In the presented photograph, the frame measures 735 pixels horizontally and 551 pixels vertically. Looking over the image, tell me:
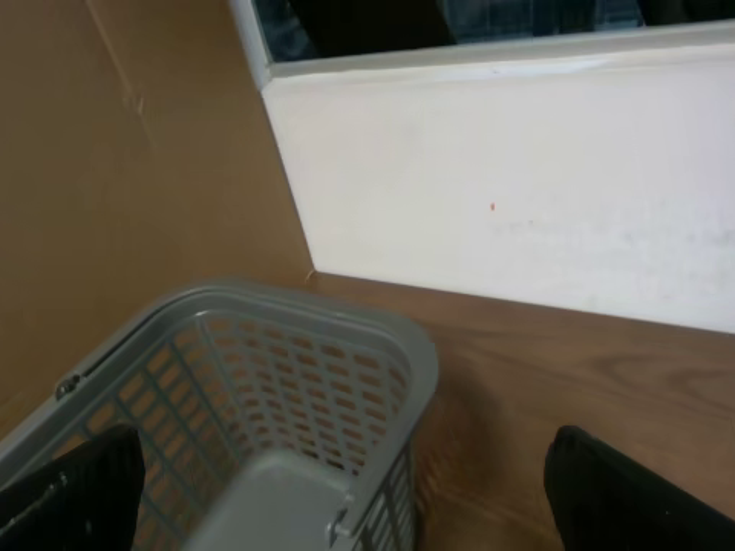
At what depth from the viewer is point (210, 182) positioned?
693 millimetres

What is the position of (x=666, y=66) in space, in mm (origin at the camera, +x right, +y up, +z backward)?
(312, 218, -533)

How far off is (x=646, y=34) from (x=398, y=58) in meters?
0.290

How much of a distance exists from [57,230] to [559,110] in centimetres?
58.5

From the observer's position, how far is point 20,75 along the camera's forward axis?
1.490ft

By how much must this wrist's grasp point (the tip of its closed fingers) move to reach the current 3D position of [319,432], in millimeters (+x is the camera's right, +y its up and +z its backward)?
(-47, -138, -448)

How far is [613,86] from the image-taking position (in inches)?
22.22

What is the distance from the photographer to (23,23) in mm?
451

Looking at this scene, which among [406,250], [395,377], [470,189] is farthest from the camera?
[406,250]

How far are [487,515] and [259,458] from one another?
10.57 inches

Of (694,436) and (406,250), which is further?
(406,250)

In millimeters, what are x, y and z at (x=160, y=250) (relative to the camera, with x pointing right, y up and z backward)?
(-271, 33, -632)

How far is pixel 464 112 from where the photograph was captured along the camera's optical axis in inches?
25.76

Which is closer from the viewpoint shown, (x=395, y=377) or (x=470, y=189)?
(x=395, y=377)

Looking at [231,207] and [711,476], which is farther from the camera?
[231,207]

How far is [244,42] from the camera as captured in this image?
0.716 m

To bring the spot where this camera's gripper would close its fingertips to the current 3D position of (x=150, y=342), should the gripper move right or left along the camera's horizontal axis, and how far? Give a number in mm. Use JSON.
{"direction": "left", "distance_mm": 203}

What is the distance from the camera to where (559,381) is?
665 millimetres

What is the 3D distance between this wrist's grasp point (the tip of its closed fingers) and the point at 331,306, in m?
0.332

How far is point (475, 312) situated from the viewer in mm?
797

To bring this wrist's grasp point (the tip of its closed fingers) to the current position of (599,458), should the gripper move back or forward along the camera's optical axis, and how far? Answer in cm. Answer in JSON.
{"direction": "back", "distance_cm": 1.8}

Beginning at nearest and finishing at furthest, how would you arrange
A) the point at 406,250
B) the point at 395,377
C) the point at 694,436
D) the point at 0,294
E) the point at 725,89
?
the point at 395,377 < the point at 0,294 < the point at 725,89 < the point at 694,436 < the point at 406,250

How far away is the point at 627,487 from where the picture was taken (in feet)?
0.228

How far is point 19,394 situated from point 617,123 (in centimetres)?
72.2

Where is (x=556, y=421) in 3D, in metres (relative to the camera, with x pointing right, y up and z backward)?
(0.230, -0.179, -0.619)

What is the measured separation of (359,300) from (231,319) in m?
0.404

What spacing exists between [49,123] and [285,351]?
0.334m
